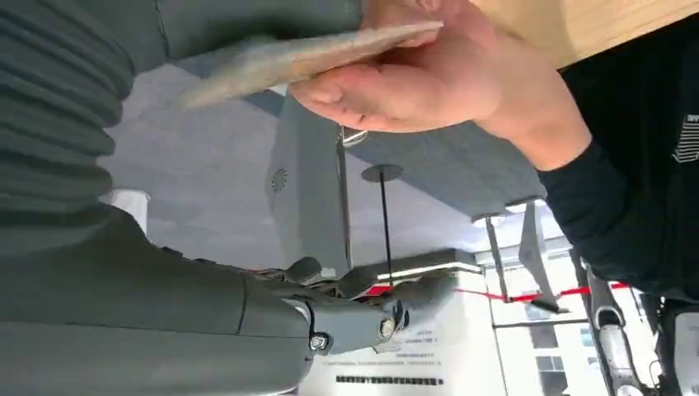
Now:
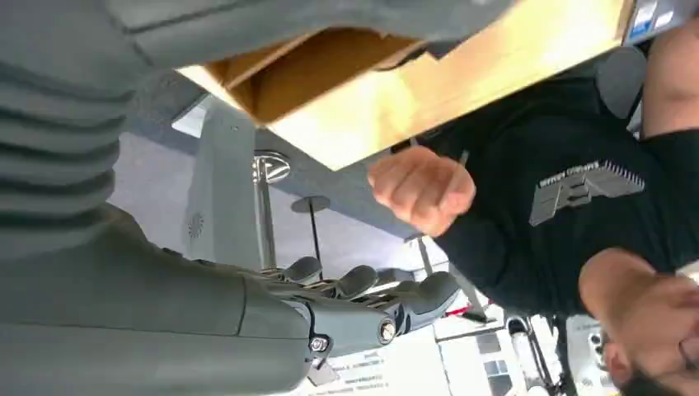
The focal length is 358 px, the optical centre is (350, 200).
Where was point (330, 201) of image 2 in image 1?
[403, 170]
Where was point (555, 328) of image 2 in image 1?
[658, 326]
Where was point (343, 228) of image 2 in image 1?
[412, 201]
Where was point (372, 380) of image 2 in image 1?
[424, 357]
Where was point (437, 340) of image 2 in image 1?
[494, 326]
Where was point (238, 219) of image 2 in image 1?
[321, 176]
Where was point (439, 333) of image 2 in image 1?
[497, 319]
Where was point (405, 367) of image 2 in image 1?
[459, 349]
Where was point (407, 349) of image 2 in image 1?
[463, 331]
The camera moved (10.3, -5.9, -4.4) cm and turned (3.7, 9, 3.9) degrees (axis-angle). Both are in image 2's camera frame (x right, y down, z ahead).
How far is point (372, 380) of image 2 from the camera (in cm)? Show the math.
Match in image 1: (424, 357)
Lens distortion: small
Corrected for the turn = (424, 357) rotated by (-3.7, -9, -3.9) degrees = (379, 378)
Parallax in x = 379 - 372 = 7 px, too small to triangulate
Depth ~ 461.5 cm
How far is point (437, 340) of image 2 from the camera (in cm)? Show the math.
Match in image 1: (494, 326)
Lens distortion: small
Corrected for the turn = (494, 326) rotated by (-3.7, -9, -3.9) degrees = (443, 337)
Parallax in x = 443 - 437 = 6 px, too small to triangulate
Depth ~ 517.4 cm
